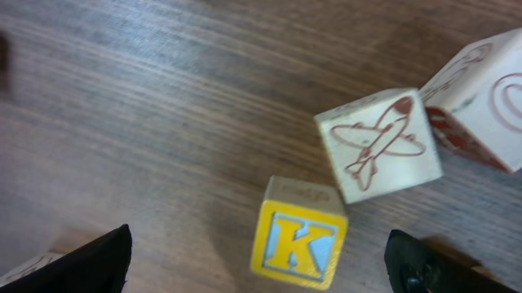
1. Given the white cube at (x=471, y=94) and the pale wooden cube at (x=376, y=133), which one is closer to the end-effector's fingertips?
the pale wooden cube
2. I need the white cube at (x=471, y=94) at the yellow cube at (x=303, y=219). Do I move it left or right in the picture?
left
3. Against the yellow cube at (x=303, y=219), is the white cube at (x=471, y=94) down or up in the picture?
up
